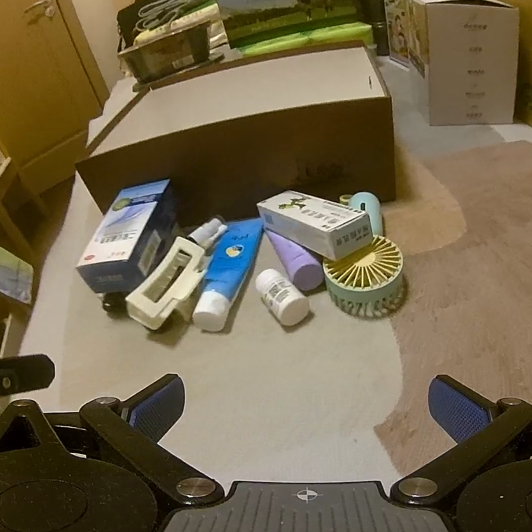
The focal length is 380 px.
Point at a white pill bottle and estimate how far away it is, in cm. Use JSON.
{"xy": [282, 297], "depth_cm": 29.3}
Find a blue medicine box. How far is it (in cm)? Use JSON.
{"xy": [130, 236], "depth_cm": 30.8}
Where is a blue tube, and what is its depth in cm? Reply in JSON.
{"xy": [227, 272], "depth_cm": 33.5}
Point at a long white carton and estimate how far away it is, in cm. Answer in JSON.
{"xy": [313, 223], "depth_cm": 28.7}
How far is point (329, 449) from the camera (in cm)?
23.5
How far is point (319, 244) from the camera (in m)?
0.291
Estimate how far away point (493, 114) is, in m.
0.456
